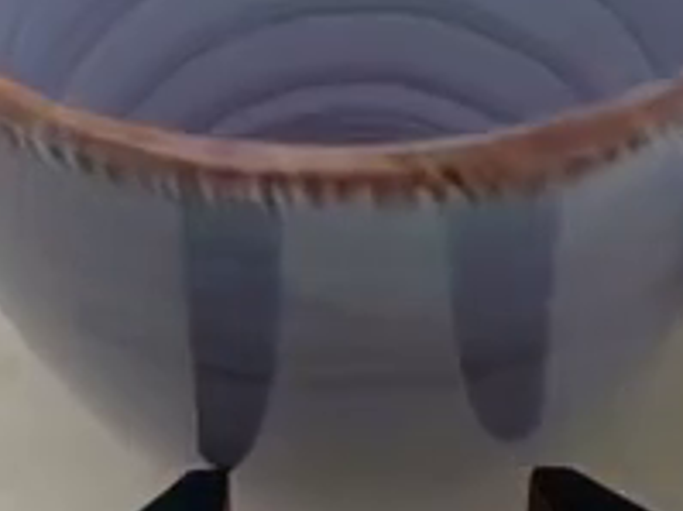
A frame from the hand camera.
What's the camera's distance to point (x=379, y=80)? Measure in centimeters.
~15.9 cm

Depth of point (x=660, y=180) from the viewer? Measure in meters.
~0.077 m

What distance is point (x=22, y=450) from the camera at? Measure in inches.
~6.6 in

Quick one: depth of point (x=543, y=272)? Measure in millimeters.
~81 mm

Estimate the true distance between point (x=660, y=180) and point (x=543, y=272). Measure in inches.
~0.4 in

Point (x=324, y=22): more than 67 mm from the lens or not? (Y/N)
Y

